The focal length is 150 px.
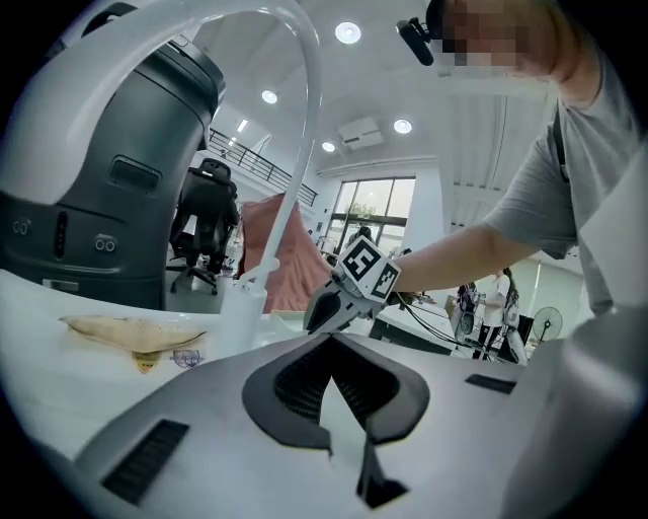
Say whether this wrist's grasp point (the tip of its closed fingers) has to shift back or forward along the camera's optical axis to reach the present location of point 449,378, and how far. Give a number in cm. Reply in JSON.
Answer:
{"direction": "back", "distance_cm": 6.7}

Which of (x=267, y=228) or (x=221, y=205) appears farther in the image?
(x=221, y=205)

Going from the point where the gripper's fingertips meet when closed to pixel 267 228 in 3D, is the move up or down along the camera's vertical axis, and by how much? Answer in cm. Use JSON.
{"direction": "up", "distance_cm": 19.8}

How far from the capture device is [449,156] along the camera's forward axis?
4.792ft

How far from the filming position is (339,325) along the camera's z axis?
0.760 ft

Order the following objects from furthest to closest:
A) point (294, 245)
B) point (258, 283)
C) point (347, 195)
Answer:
point (347, 195)
point (294, 245)
point (258, 283)

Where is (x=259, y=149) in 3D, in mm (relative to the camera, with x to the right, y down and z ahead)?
(-2427, -3999, 4626)

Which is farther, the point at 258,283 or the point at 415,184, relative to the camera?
the point at 415,184

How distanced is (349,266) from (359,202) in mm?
6097

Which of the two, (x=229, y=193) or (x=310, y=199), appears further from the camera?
(x=310, y=199)

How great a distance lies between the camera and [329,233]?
6.461 m

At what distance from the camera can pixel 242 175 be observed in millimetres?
4332

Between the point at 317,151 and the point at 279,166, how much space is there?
1.743 metres

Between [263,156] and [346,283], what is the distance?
633.0 cm

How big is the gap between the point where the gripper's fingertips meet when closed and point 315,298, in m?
0.171

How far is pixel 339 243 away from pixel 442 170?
4540mm

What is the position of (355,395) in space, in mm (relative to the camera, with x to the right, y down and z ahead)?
(17, 81, 72)

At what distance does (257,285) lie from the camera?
0.613 ft

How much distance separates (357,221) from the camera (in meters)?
5.701

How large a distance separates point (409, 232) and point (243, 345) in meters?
4.864

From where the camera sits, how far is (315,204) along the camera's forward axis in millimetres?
7055

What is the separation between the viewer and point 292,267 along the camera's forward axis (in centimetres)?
71.7

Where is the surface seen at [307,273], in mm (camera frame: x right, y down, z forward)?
(-98, 73, 782)

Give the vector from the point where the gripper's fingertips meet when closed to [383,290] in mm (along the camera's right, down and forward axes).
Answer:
(79, -5, 114)

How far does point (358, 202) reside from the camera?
18.997ft

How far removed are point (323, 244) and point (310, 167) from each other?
3.582m

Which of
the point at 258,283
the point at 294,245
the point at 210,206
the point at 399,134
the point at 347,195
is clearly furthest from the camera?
the point at 347,195
